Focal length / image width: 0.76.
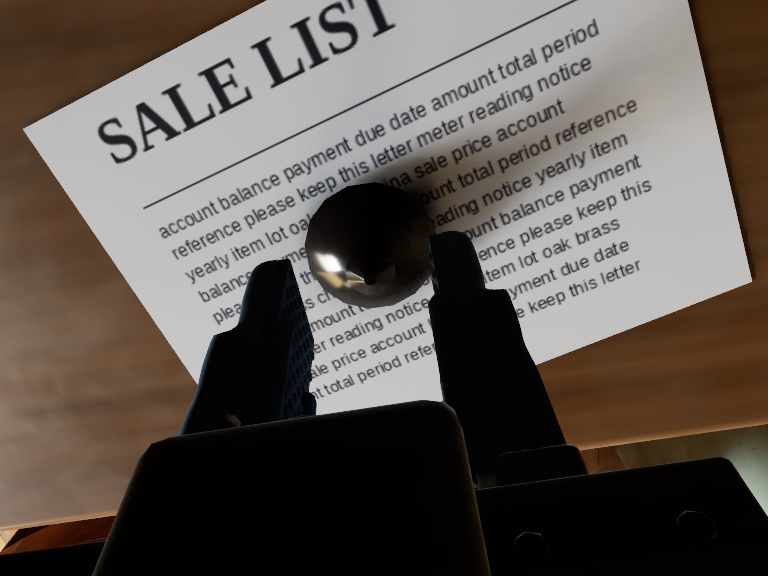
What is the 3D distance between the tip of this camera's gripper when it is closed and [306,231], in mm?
51

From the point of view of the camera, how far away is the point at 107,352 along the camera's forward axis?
0.717ft

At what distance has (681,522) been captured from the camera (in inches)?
2.51

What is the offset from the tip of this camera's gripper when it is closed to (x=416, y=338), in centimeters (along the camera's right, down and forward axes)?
(1.6, 1.8, 5.8)

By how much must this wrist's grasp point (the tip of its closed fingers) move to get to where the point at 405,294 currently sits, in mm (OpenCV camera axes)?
(12, 2, 43)

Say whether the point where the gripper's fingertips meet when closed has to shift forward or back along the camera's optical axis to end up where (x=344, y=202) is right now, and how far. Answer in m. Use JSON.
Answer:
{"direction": "forward", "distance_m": 0.029}

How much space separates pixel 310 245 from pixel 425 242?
1.49 inches

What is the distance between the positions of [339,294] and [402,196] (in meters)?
0.040

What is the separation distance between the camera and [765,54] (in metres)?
0.180

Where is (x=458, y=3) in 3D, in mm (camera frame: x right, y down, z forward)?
(22, -83, 173)

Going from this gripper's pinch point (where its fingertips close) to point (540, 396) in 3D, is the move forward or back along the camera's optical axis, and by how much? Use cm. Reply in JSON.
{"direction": "back", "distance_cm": 6.2}

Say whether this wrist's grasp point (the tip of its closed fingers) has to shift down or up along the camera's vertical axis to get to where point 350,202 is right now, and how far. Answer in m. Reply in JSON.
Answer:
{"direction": "up", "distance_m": 0.028}

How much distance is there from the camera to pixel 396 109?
184mm

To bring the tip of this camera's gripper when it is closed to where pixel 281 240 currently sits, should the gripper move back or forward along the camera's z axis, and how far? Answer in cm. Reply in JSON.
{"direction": "forward", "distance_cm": 4.3}

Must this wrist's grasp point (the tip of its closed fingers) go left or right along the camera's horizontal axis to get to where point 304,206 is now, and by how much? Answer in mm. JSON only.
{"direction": "left", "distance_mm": 22}

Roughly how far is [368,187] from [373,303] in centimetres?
4.0

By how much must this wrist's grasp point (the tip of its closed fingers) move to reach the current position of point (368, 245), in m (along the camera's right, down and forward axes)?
(-0.001, -0.014, 0.025)

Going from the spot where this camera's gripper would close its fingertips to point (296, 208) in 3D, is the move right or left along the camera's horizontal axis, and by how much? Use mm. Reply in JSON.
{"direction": "left", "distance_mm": 25}

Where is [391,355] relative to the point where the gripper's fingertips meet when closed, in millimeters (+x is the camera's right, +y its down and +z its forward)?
(7, 24, 61)

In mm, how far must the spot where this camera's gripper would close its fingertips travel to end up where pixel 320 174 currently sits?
53
